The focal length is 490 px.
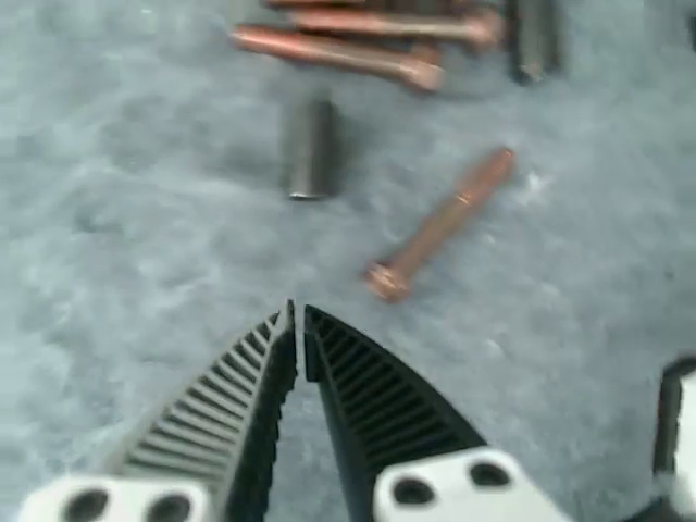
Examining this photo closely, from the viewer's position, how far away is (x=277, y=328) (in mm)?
120

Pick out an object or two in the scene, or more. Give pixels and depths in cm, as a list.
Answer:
- single copper bolt (439, 223): 18.4 cm

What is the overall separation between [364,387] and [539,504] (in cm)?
4.1

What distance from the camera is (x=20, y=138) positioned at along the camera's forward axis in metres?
0.178

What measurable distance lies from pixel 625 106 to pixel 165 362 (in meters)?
0.197

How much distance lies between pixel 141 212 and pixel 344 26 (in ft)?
0.321

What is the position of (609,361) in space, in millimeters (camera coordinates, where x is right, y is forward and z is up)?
(108, 198, -40)

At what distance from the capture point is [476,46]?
0.176 meters

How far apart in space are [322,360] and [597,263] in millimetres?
131

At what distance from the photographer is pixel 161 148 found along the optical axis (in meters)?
0.176

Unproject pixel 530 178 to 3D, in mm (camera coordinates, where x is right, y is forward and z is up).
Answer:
(71, 184, 30)

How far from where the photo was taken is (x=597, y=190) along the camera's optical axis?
18.6 cm

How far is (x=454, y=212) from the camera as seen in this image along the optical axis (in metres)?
0.183

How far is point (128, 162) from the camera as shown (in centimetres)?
17.8

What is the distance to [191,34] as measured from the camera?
0.567ft
